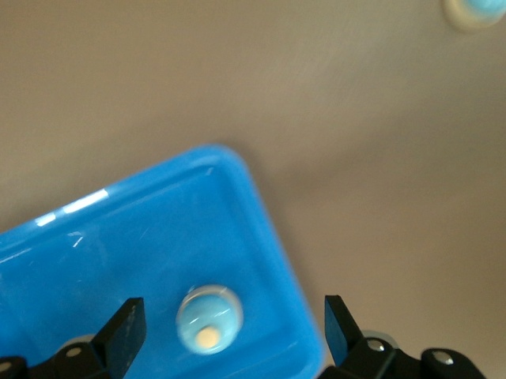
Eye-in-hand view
In the picture from the camera on the wrist, what's the up/down difference between the bell at (x=209, y=319) and the gripper's direction line? Round it. Reply in plain English.
Answer: The TCP, moving up or down in the tool frame to center on the bell at (x=209, y=319), needs to go 0.08m down.
From the jaws, how far left or right is the bell at (x=209, y=319)? Round it. Reply in plain English.
Answer: Compared with the fingertips, the bell at (x=209, y=319) sits off to the side by 0.03m to the left.
If the gripper moves 0.3m in the direction it points, is it still short of the bell at (x=209, y=319), or not?
Answer: No.
